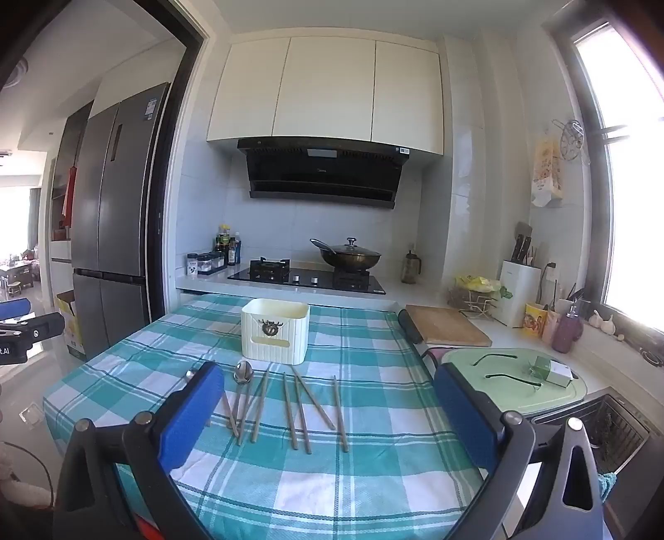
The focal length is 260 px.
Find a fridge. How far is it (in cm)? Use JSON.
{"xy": [109, 272], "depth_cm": 104.2}
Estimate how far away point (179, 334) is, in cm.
67.1
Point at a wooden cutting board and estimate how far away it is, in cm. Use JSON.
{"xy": [439, 325], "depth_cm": 73.7}
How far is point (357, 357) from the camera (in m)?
0.681
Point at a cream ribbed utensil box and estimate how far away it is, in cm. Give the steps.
Location: (275, 327)
Edge pixels: (241, 327), (308, 334)
Size in the image = sqrt((308 - 241)^2 + (334 - 327)^2) = 67 px
Actual size ≈ 16.4 cm
Distance from the camera = focal length * actual size / size in the image = 260 * 16.4 / 67 = 63.6 cm
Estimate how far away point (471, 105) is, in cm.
90.1
